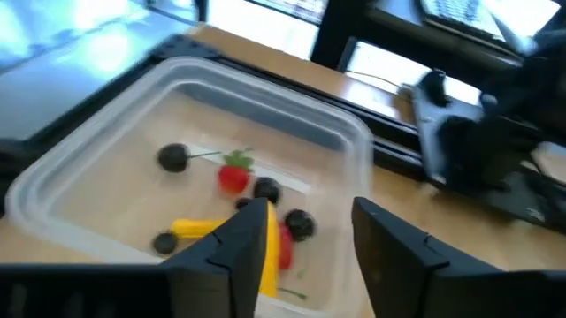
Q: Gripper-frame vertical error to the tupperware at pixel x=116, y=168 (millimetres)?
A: Down: 28 millimetres
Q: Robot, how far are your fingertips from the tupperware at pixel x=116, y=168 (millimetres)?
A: Around 191 millimetres
